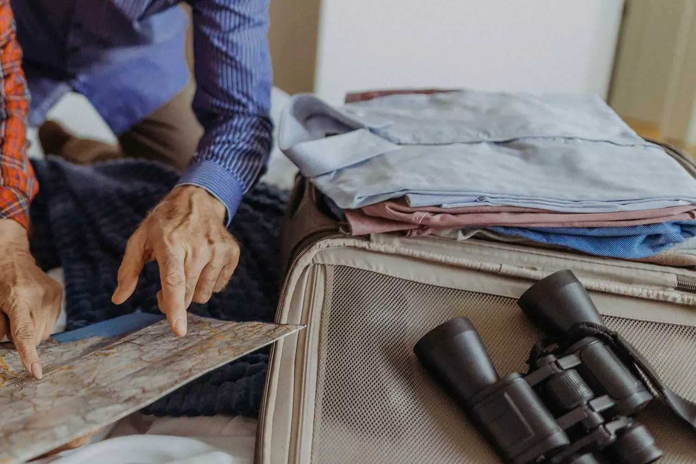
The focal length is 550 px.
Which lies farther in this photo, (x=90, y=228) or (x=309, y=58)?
(x=309, y=58)

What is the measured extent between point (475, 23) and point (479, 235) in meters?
1.11

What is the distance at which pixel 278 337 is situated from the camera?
52 centimetres

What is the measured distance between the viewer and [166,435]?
608 mm

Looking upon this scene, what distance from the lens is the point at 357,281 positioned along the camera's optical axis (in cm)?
65

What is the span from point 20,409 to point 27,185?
1.40ft

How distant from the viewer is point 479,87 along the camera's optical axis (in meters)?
1.68

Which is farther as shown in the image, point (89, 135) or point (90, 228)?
point (89, 135)

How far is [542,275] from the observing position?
2.16 ft

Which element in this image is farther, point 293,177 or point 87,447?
point 293,177

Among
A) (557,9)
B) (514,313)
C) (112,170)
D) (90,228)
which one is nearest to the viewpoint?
(514,313)

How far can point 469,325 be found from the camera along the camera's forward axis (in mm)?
585

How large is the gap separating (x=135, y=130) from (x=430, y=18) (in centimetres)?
87

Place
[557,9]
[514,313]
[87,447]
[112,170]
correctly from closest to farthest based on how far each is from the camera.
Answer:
[87,447] < [514,313] < [112,170] < [557,9]

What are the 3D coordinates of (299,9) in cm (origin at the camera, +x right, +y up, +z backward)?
(-14, 67, -166)

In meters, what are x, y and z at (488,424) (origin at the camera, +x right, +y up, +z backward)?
(0.14, -0.19, -0.53)

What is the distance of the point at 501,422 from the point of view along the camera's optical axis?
52 cm

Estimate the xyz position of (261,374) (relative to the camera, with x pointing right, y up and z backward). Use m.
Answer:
(-0.10, -0.17, -0.65)

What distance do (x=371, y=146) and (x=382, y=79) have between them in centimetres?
90

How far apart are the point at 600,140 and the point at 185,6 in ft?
4.10

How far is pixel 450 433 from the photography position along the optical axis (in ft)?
1.78

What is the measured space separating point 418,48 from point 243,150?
2.99ft

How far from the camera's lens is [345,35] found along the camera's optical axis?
1.55m
